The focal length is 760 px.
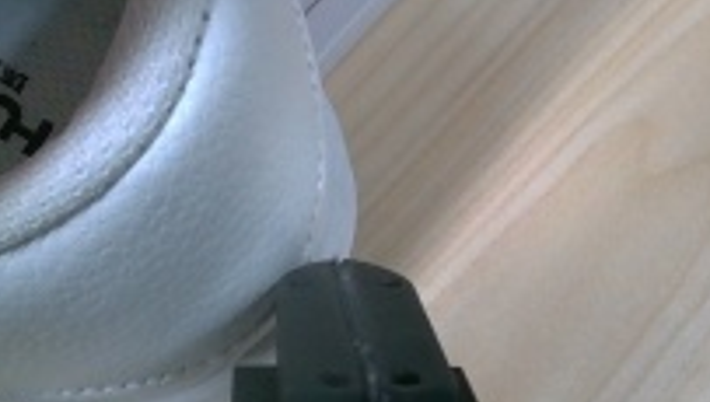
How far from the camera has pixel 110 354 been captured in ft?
0.272

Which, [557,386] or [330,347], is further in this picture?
[557,386]

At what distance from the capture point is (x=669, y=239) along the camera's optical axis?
0.596 feet

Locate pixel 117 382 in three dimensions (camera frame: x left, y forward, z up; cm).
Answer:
(2.8, 8.7, -2.2)

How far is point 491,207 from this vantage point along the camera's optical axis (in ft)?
0.593

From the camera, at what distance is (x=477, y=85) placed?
18.6cm

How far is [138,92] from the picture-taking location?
0.230 ft

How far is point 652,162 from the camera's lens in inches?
7.29

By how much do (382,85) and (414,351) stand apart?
117 mm

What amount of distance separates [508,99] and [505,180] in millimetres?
19

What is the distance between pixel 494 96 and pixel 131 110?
0.423ft

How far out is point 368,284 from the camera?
91mm

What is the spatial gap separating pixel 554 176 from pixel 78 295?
0.432 feet

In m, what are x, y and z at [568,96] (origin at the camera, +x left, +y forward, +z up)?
(-0.049, 0.187, 0.024)

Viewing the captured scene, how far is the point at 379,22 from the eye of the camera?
188 millimetres

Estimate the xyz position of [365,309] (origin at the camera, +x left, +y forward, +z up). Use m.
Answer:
(-0.001, 0.084, -0.012)

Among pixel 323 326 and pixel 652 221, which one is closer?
pixel 323 326

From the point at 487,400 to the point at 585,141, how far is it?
0.210 feet

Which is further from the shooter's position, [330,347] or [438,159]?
[438,159]

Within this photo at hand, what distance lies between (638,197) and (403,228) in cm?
5.4

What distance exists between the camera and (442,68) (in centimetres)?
18.7
